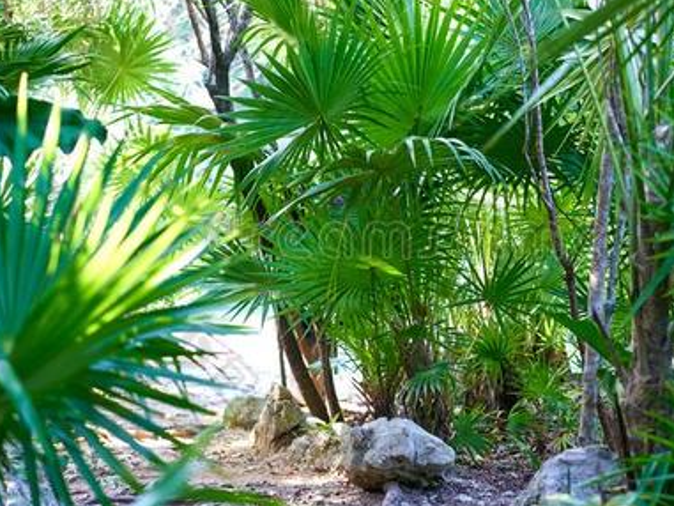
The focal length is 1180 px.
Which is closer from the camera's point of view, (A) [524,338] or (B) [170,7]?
(A) [524,338]

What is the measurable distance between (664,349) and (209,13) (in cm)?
333

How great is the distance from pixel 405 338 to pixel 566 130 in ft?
3.66

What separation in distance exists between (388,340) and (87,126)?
3.04 metres

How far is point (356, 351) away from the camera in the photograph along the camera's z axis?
5.14 m

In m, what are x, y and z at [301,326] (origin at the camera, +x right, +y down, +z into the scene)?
(-0.18, 0.38, 6.15)

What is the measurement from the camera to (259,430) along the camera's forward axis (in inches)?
223

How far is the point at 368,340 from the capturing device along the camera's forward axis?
5083mm

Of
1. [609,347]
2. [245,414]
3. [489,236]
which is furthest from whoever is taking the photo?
[245,414]

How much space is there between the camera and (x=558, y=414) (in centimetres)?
524

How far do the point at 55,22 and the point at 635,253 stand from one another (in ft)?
14.6

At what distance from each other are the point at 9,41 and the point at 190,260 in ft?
8.23

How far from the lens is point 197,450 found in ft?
4.35

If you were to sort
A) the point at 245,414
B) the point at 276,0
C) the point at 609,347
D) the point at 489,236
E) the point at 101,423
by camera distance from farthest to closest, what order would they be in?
the point at 245,414 → the point at 489,236 → the point at 276,0 → the point at 609,347 → the point at 101,423

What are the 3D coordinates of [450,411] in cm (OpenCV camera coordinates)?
(50, 70, 523)

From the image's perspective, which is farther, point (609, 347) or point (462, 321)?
point (462, 321)

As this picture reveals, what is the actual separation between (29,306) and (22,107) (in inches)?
13.0

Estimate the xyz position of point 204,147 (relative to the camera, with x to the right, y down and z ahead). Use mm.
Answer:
(-504, -401, 4535)

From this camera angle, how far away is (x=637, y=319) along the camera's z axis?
7.58 ft

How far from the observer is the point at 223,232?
4.68m

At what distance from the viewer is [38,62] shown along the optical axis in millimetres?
3140

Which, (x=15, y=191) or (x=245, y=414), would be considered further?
(x=245, y=414)

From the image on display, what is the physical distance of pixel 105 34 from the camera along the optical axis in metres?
5.30
